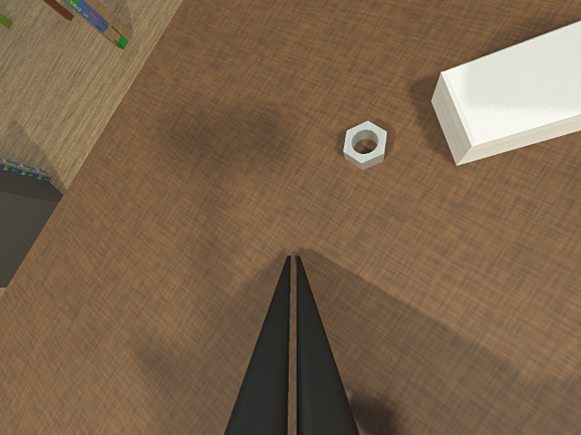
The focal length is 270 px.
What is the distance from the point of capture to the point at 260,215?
15.2 centimetres

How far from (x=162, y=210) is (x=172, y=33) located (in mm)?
137

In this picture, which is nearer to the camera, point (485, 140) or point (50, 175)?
point (485, 140)

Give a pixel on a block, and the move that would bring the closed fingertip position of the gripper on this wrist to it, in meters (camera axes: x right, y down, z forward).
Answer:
(512, 96), offset (0.083, -0.067, -0.033)

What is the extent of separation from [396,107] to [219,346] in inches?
6.25

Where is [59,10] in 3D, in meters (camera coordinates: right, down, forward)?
(-1.580, -1.419, 1.832)

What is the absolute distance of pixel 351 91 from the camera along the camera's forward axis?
0.15 meters

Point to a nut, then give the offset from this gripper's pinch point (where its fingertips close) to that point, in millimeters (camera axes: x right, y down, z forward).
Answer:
(364, 134), offset (36, -63, 1)

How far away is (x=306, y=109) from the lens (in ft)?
0.51

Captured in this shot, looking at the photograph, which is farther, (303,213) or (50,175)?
(50,175)

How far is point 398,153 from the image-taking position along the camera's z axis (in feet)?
0.44

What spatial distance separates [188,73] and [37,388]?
0.24m

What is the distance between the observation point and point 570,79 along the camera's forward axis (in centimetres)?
9.8

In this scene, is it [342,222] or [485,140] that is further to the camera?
[342,222]

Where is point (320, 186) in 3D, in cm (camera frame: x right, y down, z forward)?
(1.6, -1.7, 14.4)

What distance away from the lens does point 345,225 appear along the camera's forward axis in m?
0.14

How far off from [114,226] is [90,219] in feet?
0.08

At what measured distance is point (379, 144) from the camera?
12.8 cm

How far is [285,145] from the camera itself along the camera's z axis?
155 millimetres
